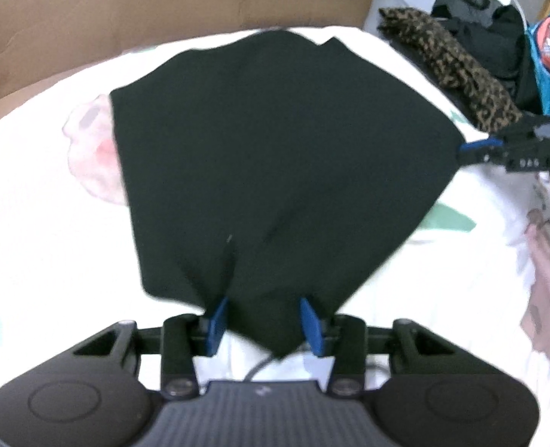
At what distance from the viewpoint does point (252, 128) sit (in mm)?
215

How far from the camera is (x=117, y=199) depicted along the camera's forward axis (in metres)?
0.198

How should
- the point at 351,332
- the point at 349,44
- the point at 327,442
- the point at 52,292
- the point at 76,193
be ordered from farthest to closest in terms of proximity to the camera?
the point at 349,44, the point at 76,193, the point at 52,292, the point at 351,332, the point at 327,442

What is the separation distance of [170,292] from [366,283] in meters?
0.131

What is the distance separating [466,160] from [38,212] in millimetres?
432

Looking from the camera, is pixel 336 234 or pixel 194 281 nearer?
pixel 194 281

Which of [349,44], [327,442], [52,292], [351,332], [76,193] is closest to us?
[327,442]

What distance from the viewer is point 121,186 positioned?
0.204 meters

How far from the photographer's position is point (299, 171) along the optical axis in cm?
20.6

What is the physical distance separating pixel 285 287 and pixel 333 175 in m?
0.096

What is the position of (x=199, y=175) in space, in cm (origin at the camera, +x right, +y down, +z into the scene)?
(-5.2, -3.4, 19.0)

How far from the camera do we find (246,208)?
0.601 ft

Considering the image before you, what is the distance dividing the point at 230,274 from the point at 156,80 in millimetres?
206

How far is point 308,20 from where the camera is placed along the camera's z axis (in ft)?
1.301

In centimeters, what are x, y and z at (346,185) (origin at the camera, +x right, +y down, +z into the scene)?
(5.5, -2.9, 21.0)

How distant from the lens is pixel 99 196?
0.198 metres

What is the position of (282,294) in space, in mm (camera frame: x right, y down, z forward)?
(5, 42, 163)

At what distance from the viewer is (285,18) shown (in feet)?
1.272

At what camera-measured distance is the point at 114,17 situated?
0.940 feet

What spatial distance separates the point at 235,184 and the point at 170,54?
0.268m

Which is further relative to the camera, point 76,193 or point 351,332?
point 76,193

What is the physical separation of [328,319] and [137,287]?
13.0 cm

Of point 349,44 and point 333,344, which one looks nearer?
point 333,344
